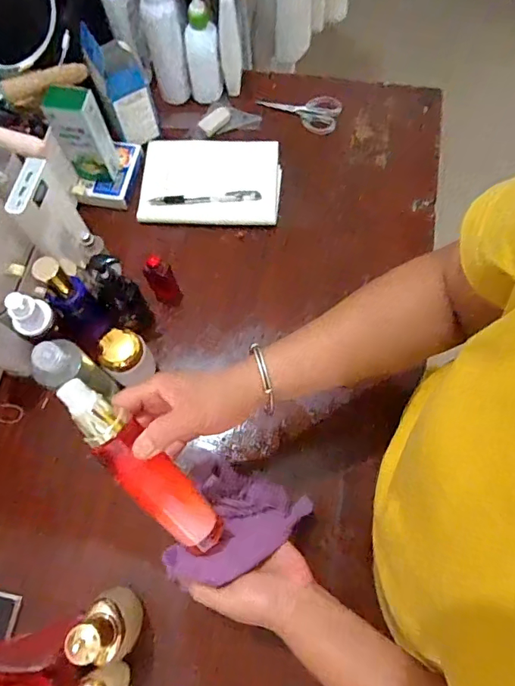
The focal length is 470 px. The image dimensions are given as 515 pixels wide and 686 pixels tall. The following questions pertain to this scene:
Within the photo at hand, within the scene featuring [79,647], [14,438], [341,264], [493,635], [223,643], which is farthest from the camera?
[341,264]

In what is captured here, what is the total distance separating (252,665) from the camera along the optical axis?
507mm

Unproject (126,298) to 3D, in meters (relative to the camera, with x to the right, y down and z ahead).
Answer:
(-0.162, -0.052, 0.584)

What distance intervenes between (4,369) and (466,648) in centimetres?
55.4

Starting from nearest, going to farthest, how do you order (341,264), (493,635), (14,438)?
(493,635) → (14,438) → (341,264)

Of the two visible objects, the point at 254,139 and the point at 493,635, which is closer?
the point at 493,635

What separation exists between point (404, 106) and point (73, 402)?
0.69 m

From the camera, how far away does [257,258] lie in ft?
2.27

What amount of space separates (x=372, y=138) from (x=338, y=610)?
661 mm

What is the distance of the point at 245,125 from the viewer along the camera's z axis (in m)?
0.75

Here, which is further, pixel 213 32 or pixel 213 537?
pixel 213 32

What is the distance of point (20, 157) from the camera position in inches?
22.98

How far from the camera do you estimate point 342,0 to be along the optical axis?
904 millimetres

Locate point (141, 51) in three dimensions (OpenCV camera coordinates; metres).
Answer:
(-0.171, -0.419, 0.722)

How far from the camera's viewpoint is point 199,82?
2.468ft

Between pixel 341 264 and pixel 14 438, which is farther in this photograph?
pixel 341 264

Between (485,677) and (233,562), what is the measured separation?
223mm

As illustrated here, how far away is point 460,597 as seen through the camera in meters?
0.27

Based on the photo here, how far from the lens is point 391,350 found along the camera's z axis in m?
0.41

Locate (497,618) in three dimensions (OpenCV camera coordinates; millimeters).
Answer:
(128, 149, 244)

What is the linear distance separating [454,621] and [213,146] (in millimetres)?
685

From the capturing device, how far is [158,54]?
71.6cm

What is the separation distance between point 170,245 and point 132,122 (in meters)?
0.18
